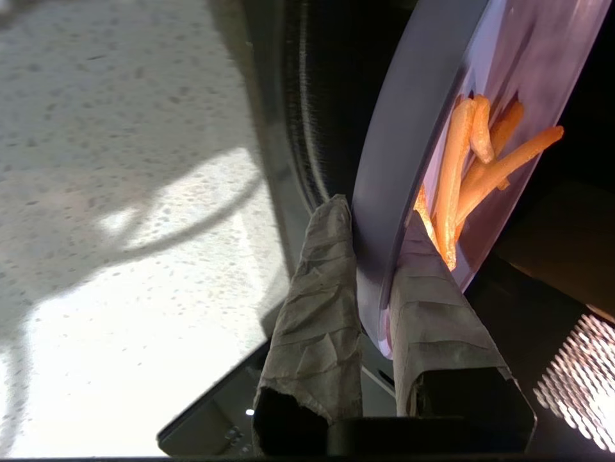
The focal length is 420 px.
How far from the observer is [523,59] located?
185 millimetres

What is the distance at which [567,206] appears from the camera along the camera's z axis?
0.290m

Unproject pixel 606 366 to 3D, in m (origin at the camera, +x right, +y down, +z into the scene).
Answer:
(0.162, 0.073, 0.217)

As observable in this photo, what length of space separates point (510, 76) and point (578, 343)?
0.152 metres

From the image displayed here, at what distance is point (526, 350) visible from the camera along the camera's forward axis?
0.229m

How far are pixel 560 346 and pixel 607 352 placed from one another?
24mm

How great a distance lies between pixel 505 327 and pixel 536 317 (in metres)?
0.020

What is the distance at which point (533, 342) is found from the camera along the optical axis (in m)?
0.231

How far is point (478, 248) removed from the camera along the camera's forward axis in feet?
0.793

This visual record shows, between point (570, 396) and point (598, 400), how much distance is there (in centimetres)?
1.3

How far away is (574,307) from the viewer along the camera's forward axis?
24.1 cm

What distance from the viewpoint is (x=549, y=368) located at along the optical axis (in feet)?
0.724

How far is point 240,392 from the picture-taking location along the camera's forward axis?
1.054ft

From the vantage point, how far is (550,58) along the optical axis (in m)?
0.195

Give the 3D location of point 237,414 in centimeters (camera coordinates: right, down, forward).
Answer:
(-5.4, 14.3, 32.9)

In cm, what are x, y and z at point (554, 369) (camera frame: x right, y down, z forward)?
(13.4, 7.5, 22.0)
